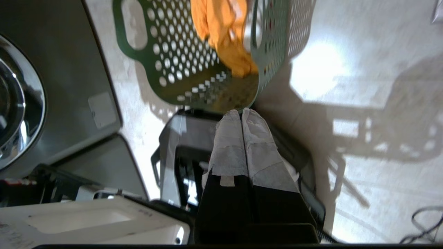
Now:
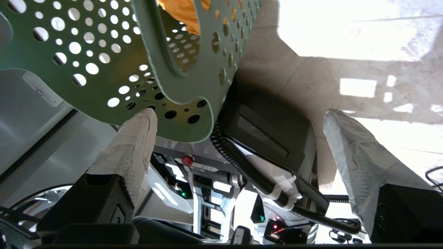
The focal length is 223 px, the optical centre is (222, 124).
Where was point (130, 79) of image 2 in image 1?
[193, 90]
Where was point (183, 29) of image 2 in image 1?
[228, 71]
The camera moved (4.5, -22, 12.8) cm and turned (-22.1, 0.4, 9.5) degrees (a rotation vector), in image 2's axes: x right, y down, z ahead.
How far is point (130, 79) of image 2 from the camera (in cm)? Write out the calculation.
Same point in image 1: (193, 90)
Lens distortion: small
With the camera's turn undone = (193, 90) rotated by (22.1, -0.4, -9.5) degrees = (173, -2)
Parallax in y = -2 - 79 = -81 px
Pixels from centre = -2 - 124 = -126 px
Depth = (focal length * move down - pixels from centre * move ahead) / parallax = (223 * (-22) - (-126) * 12.8) / (-81) = (-4906 - (-1612.8)) / (-81) = -3293.2 / (-81) = 40.7 cm
